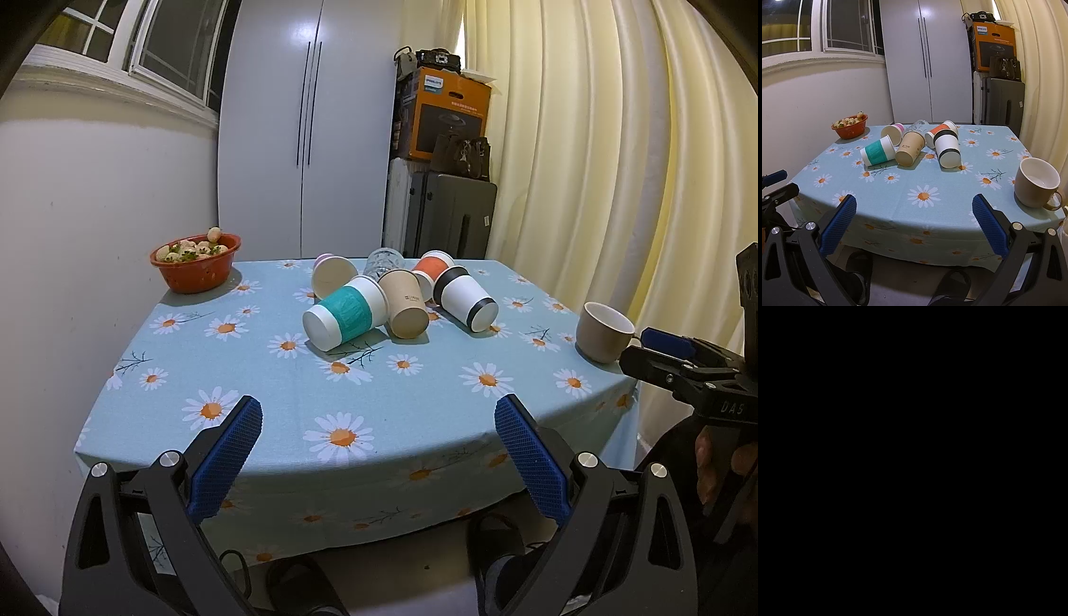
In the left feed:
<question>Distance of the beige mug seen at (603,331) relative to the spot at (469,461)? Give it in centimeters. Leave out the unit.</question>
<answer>27.1</answer>
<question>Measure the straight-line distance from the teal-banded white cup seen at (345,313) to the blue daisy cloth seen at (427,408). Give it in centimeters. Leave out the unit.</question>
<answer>13.9</answer>
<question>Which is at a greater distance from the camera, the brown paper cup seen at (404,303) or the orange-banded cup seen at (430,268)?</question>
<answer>orange-banded cup</answer>
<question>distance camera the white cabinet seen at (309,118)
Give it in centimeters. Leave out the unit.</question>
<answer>132.5</answer>
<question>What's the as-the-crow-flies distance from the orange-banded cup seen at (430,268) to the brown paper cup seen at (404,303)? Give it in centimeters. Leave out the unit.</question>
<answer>14.0</answer>
